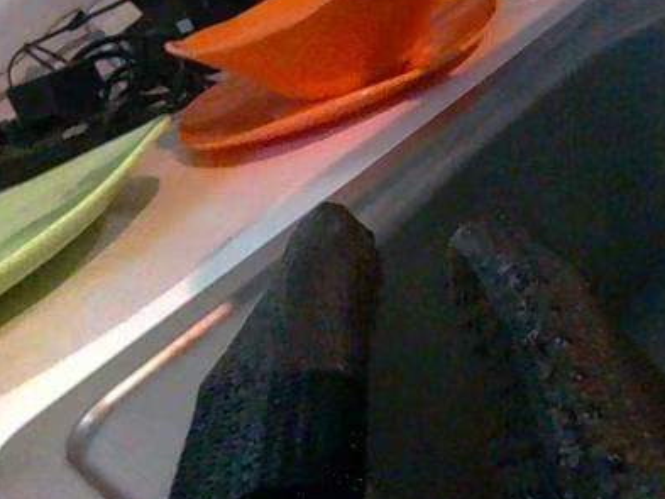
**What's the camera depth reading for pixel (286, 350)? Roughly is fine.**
Pixel (286, 350) sits 70mm from the camera.

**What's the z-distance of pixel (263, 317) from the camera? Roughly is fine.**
The depth of pixel (263, 317) is 78mm.

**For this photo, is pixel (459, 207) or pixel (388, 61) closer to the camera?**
Of pixel (459, 207) and pixel (388, 61), the camera is closer to pixel (459, 207).

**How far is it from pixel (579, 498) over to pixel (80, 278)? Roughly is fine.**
As the crow flies, pixel (579, 498) to pixel (80, 278) is 291mm.

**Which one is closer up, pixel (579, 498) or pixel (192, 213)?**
Between pixel (579, 498) and pixel (192, 213), the one more in the foreground is pixel (579, 498).

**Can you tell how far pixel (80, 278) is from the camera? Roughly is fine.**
From the look of it, pixel (80, 278) is 317mm from the camera.

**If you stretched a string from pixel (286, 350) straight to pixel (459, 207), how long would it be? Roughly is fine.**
distance from pixel (286, 350) to pixel (459, 207) is roughly 208mm

